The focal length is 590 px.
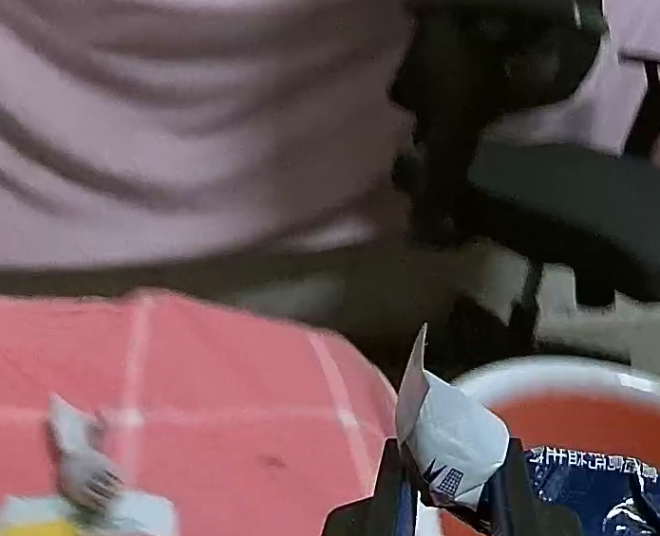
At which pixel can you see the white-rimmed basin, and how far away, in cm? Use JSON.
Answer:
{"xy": [584, 375], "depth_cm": 35.2}

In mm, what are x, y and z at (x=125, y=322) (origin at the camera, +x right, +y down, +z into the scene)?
(-118, 29, 319)

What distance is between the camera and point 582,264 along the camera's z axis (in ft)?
1.78

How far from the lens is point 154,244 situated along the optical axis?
1.00 metres

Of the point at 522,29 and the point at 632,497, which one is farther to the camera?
the point at 522,29

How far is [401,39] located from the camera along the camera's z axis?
938 mm

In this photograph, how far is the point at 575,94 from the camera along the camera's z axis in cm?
95.8

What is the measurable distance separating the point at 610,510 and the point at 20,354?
0.29 metres

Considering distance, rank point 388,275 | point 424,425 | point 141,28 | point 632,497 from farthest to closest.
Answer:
point 388,275, point 141,28, point 632,497, point 424,425

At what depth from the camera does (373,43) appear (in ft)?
3.07

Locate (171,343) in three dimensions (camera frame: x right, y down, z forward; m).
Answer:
(-0.087, 0.040, 0.309)

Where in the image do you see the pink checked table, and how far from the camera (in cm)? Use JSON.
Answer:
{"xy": [214, 372], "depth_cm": 29.6}

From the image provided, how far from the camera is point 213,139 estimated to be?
960mm

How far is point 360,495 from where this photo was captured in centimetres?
23.7

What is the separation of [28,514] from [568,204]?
57.8 centimetres

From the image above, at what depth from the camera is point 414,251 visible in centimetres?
119.1

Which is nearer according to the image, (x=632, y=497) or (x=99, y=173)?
(x=632, y=497)

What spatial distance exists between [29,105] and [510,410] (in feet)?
2.89

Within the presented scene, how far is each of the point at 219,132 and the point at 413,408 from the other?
0.91 metres
